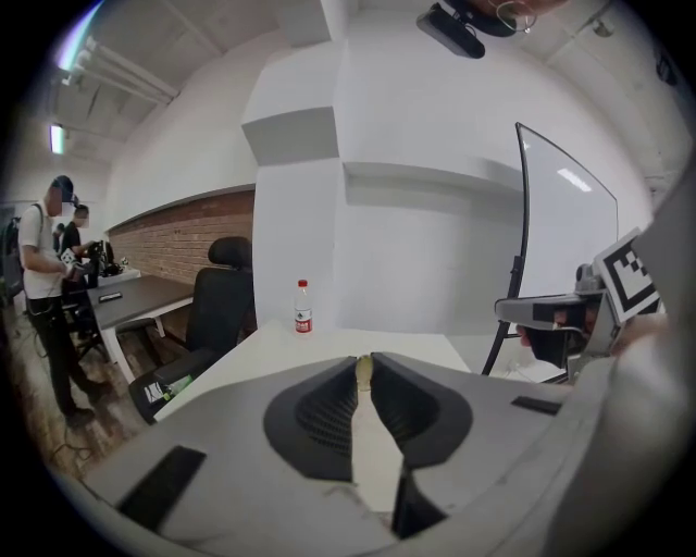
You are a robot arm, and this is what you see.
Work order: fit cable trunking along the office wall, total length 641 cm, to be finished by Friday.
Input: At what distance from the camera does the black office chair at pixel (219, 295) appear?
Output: About 28.9 in
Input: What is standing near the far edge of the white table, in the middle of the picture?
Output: It is a clear plastic bottle with a red cap.
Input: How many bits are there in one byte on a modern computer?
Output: Eight bits.
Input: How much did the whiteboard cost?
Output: Can't tell from the photo.
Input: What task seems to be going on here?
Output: Someone seems to be using a pair of hand-held grippers at a table, perhaps to practise or record handling objects.
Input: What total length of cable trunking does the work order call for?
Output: The work order calls for 641 cm of cable trunking.
